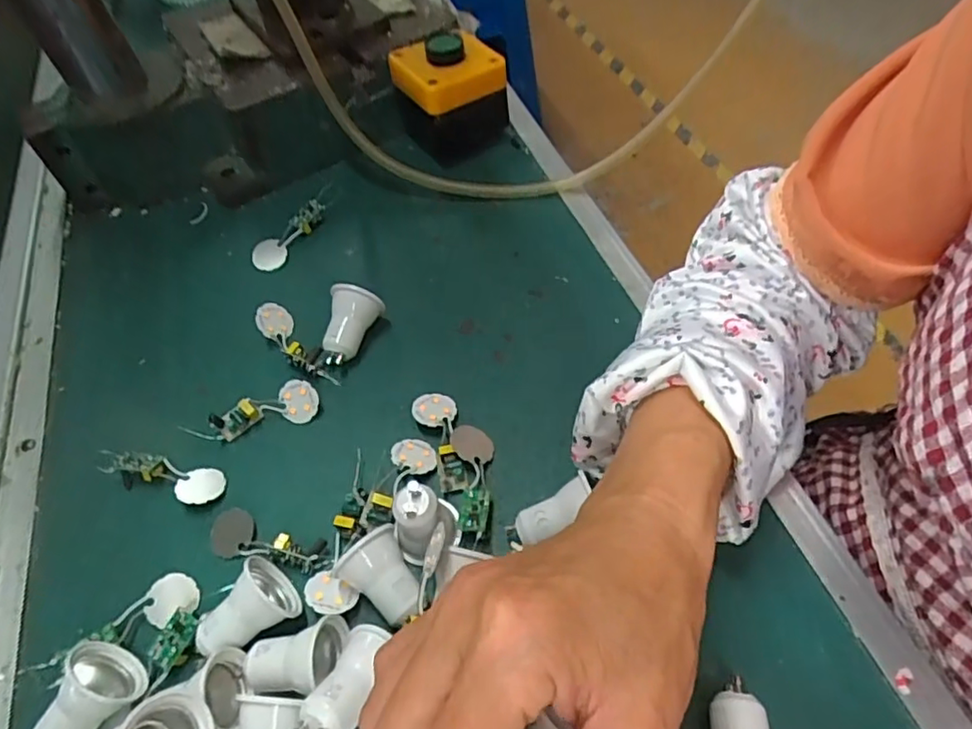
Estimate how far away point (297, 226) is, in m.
0.43
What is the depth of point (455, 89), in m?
0.44
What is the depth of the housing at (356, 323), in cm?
36.3
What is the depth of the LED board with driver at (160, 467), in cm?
32.7
